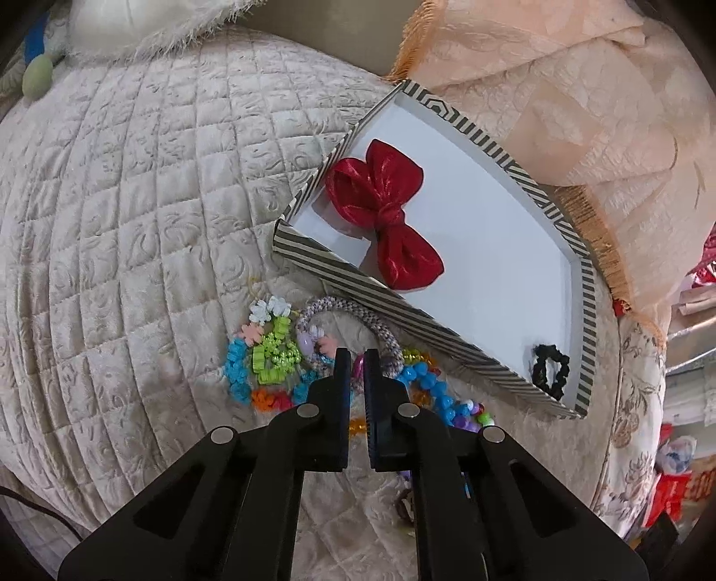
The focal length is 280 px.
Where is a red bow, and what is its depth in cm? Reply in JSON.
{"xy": [369, 192], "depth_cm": 15.8}
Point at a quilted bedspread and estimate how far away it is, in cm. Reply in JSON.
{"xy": [147, 182], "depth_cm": 13.6}
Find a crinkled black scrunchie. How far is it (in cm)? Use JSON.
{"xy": [545, 351], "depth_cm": 21.2}
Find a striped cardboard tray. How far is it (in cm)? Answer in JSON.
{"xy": [515, 287], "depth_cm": 23.0}
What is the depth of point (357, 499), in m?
0.129
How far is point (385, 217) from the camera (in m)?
0.163
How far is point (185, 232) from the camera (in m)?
0.140
